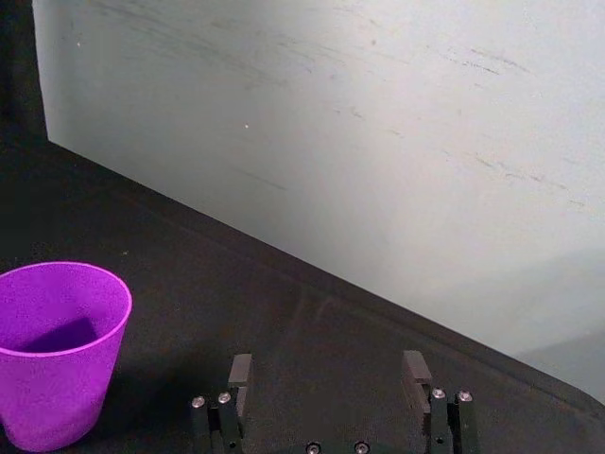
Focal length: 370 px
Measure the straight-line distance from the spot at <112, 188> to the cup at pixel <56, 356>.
12.5 inches

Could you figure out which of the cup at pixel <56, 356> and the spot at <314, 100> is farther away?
The spot at <314, 100>

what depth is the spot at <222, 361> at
11.2 inches

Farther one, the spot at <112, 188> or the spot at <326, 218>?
The spot at <326, 218>

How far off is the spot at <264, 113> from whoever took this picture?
27.3 inches

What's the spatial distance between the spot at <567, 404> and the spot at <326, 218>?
18.5 inches

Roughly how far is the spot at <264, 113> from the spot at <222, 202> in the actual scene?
8.4 inches

